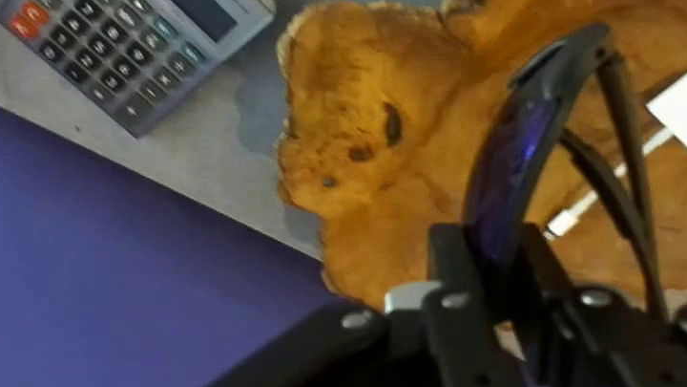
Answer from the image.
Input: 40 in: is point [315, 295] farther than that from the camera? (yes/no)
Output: No
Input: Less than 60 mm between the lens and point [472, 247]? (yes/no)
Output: No
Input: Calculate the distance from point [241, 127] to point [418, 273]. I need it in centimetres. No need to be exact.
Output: It's about 14 cm.
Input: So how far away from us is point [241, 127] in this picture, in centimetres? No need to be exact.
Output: 43 cm or so.
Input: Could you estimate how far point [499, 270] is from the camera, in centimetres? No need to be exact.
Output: Point [499, 270] sits about 14 cm away.
